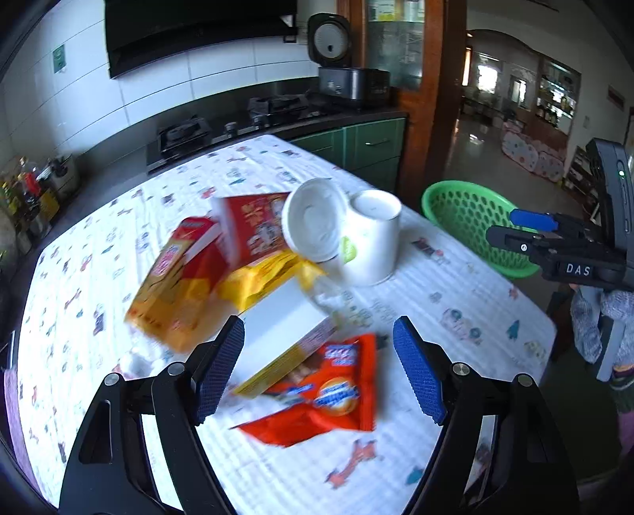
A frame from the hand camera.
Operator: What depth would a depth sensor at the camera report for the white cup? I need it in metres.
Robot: About 0.226 meters.
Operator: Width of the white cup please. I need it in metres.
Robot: 0.057 meters
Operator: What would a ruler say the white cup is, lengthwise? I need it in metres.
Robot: My estimate is 0.102 meters.
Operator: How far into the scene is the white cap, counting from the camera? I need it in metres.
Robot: Looks like 0.281 meters.
